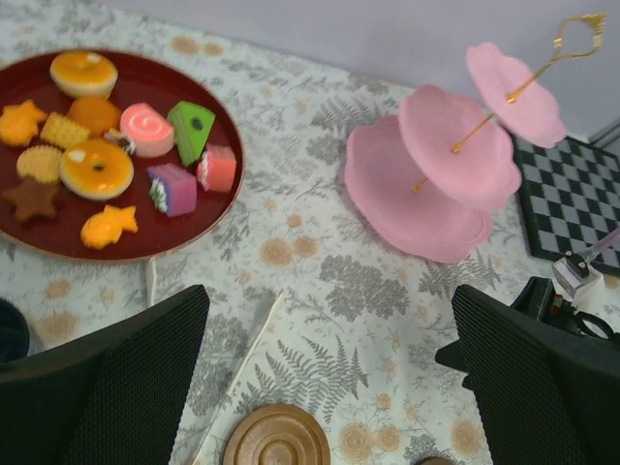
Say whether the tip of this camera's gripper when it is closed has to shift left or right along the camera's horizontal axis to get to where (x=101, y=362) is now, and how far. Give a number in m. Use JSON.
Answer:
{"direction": "left", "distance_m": 0.049}

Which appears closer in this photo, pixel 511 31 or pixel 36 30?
pixel 36 30

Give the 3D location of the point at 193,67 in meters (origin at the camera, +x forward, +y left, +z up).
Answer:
(0.623, 0.169, 0.242)

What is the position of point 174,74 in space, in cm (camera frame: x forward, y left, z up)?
(57.3, 18.0, 21.3)

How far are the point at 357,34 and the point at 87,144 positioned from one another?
1.451 ft

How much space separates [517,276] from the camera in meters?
0.641

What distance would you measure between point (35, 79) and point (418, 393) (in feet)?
1.977

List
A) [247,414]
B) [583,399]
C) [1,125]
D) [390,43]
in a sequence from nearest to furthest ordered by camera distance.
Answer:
[583,399] → [247,414] → [1,125] → [390,43]

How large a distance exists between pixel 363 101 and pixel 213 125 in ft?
0.892

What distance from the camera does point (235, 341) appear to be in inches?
18.28

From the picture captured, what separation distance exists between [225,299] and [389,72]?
0.511m

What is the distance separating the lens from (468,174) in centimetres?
54.6

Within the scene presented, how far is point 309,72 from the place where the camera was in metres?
0.699

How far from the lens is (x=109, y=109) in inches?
20.13

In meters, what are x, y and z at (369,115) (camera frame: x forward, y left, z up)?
(0.698, -0.102, 0.196)

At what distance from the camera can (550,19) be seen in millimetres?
653

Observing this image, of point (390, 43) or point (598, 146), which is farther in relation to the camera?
point (598, 146)

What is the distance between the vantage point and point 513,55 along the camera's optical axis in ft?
2.354

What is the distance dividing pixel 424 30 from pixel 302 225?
15.44 inches

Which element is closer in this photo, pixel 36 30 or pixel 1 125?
pixel 1 125

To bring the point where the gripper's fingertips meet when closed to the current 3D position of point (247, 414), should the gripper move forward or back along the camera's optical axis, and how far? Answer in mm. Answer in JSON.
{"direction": "forward", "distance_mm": 285}

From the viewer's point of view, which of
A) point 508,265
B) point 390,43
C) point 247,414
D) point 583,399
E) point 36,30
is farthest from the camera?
point 390,43

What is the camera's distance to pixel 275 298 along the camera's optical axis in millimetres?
500

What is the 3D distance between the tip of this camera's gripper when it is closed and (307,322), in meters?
0.361

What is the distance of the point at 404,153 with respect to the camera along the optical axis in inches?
26.58

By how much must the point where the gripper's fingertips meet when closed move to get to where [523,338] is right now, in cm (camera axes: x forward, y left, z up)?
(-5.8, -4.1, -0.4)

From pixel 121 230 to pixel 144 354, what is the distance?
402 mm
